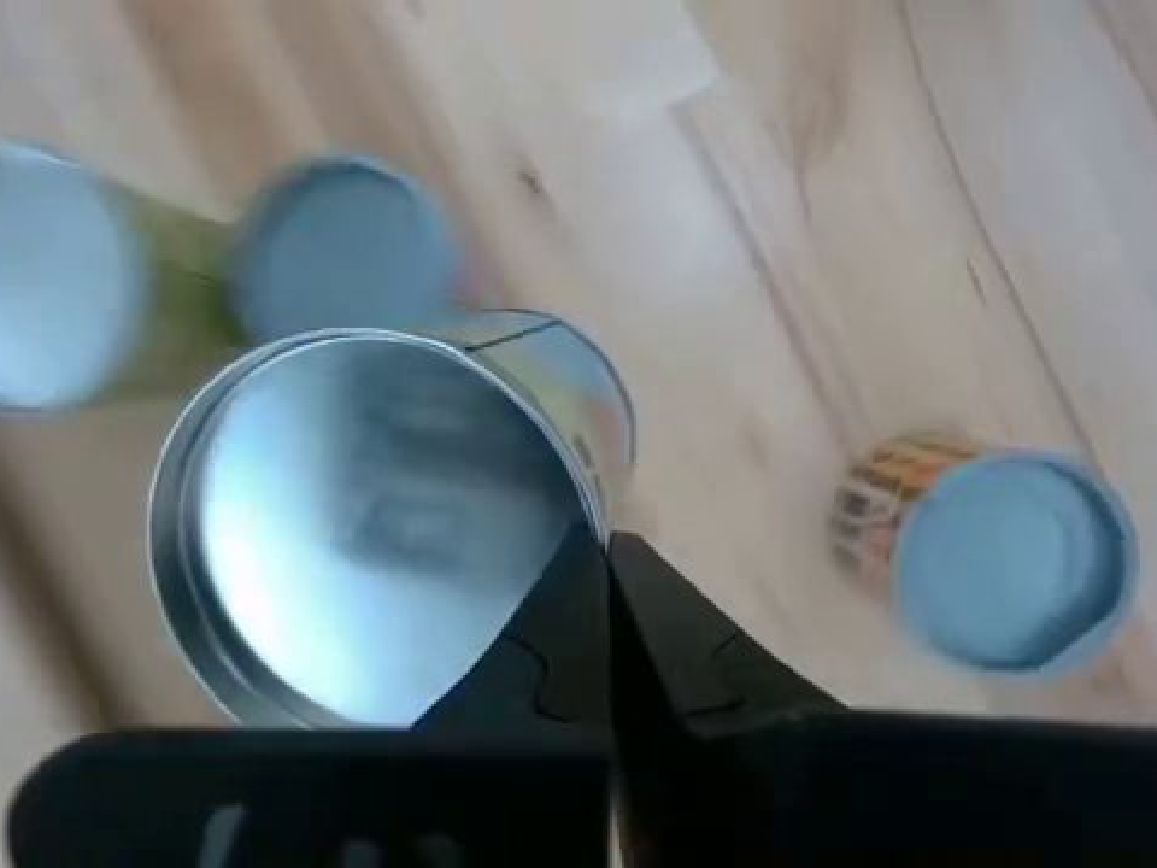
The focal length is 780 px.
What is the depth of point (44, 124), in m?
0.283
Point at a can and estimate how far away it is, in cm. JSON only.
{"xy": [982, 529], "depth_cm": 21.3}
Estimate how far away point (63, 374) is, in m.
0.190
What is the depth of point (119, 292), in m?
0.189
